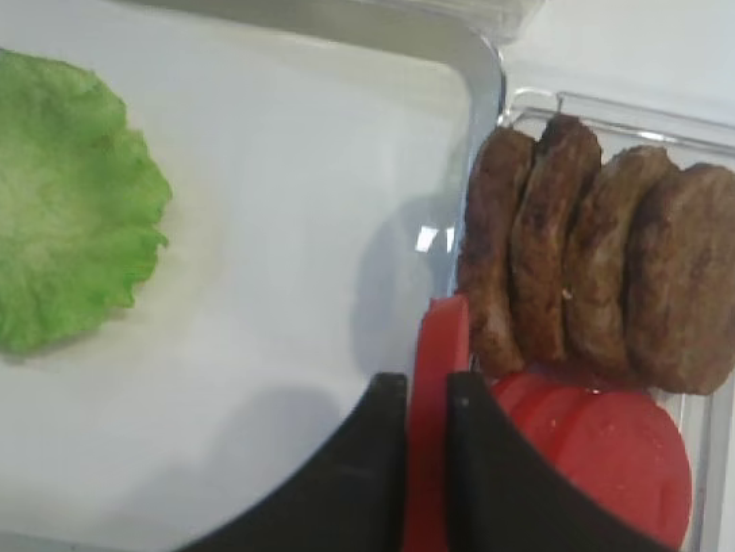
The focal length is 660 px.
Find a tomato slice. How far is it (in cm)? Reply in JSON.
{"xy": [619, 449], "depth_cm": 25.6}
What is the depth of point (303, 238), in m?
0.288
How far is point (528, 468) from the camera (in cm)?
8.4
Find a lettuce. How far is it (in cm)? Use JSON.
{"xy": [81, 194], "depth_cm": 26.3}
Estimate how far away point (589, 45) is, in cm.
31.3
